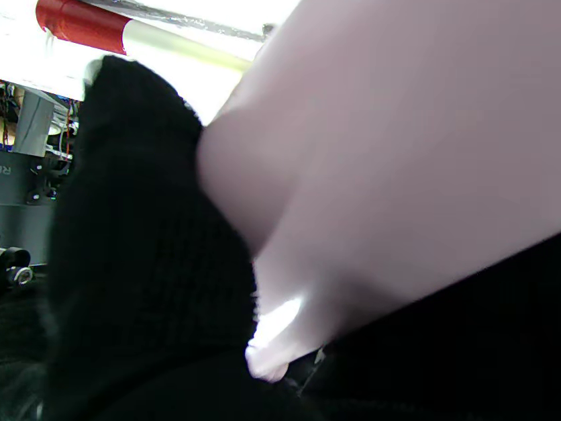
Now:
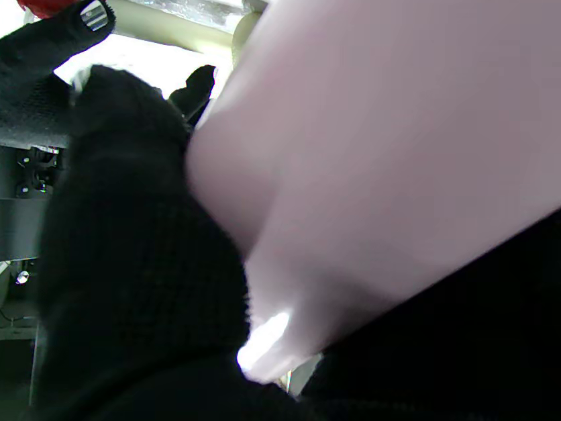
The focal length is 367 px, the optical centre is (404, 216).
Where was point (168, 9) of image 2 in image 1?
[187, 34]
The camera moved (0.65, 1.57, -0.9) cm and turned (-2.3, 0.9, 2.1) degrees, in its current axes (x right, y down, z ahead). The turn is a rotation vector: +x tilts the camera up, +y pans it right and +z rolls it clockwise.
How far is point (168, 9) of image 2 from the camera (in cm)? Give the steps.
Same point in image 1: (187, 34)
Lens distortion: small
Without the rotation = (187, 34) rotated by (2.3, -0.9, -2.1) degrees = (167, 22)
Parallax in y = 22 - 9 = 13 px
Pixels from centre = 22 - 216 = -194 px
Depth = (focal length × move down - pixels from centre × move ahead) / parallax = (367 × 1.57 - (-194) × (-0.9)) / 13 = (576.19 - 174.6) / 13 = 401.59 / 13 = 30.9 cm
